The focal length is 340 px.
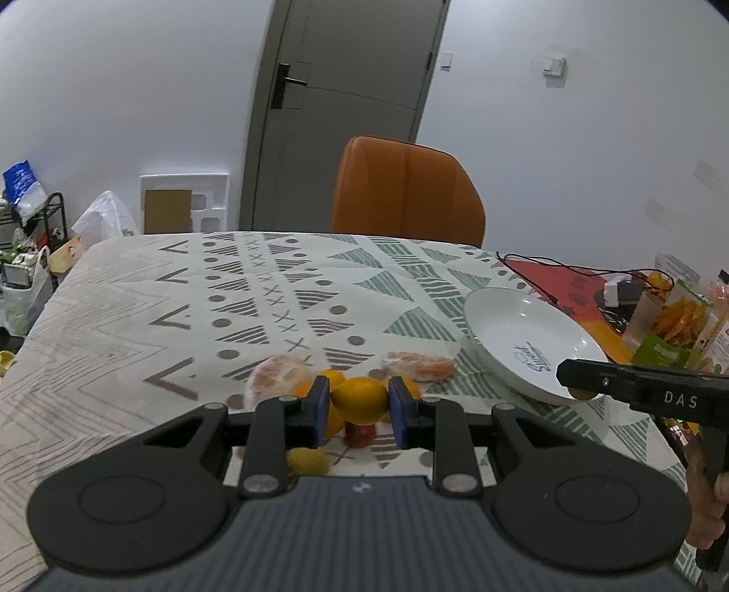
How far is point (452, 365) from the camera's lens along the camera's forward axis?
0.313 m

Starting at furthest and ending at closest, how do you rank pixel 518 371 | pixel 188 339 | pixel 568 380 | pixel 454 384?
pixel 518 371
pixel 454 384
pixel 188 339
pixel 568 380

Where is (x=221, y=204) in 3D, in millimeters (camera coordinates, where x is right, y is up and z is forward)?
(-695, 494, 1535)

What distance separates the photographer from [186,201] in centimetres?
142.5

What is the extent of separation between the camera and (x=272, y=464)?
0.217ft

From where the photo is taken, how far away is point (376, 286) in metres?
0.430

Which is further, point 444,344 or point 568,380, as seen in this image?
point 444,344

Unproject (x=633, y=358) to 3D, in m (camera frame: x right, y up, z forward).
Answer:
(0.453, -0.091, 0.425)

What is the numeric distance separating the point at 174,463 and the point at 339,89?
5.751 feet

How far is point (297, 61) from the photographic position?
127.7cm

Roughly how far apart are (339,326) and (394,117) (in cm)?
163.0

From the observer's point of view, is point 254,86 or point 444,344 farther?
point 254,86

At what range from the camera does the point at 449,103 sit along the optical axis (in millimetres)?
1421

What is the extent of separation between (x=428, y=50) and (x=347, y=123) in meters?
0.640

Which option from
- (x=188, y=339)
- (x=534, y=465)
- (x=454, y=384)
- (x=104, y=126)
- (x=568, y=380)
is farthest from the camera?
(x=104, y=126)

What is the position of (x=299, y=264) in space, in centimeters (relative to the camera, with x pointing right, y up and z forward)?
(-8.1, 5.2, 43.9)

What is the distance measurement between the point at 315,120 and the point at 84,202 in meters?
1.260

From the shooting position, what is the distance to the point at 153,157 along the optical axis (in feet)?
4.217

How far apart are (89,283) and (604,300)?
943mm

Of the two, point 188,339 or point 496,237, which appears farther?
point 496,237

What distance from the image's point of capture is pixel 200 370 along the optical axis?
9.79 inches

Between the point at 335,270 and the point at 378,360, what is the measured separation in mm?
168

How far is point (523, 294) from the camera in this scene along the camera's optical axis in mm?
430
